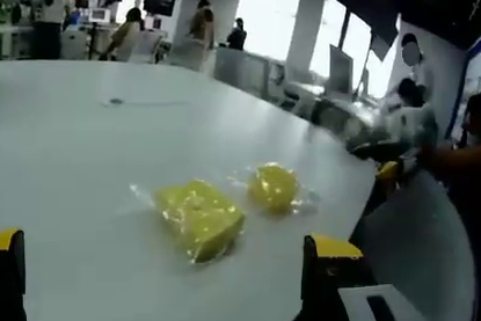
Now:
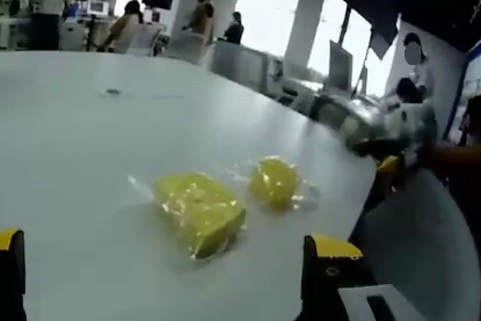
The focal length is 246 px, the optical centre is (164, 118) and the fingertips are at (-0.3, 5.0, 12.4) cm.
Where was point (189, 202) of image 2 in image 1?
[188, 209]
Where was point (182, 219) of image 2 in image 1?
[182, 226]
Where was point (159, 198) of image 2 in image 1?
[159, 206]
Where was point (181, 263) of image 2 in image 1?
[180, 268]
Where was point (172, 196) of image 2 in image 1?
[171, 203]
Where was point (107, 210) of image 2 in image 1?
[109, 217]
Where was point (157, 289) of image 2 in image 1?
[157, 291]
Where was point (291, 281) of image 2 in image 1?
[291, 281]
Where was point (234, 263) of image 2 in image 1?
[233, 267]
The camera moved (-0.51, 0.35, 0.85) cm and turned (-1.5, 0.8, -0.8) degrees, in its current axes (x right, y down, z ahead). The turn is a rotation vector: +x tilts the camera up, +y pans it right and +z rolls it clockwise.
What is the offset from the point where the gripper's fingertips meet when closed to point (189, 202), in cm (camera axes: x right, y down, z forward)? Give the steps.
Match in image 1: (188, 209)
Lens distortion: small
With the camera's turn undone = (188, 209) rotated by (1.5, -0.8, 0.8) degrees = (183, 202)
Parallax in x = 183 - 189 = -6 px, too small to triangulate
Estimated depth ≈ 25.0 cm
Right of the camera ≈ 2.7 cm
Down from the camera ≈ 9.0 cm
From the fingertips = (right, down, depth) - fingertips = (2.7, 9.0, 25.0) - (-0.3, 5.0, 12.4) = (3.0, 4.0, 12.6) cm
Would closing now pinch that exact spot? no
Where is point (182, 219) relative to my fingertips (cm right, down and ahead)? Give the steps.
Match in image 1: (182, 226)
Lens distortion: small
With the camera's turn undone = (182, 226) rotated by (1.5, -0.8, 0.8) degrees = (177, 219)
Parallax in x = 177 - 182 = -5 px, too small to triangulate
Estimated depth ≈ 23.2 cm
Right of the camera ≈ 1.8 cm
Down from the camera ≈ 10.2 cm
From the fingertips = (right, down, depth) - fingertips = (1.8, 10.2, 23.2) - (-0.3, 5.0, 12.4) = (2.1, 5.2, 10.8) cm
Would closing now pinch that exact spot? no
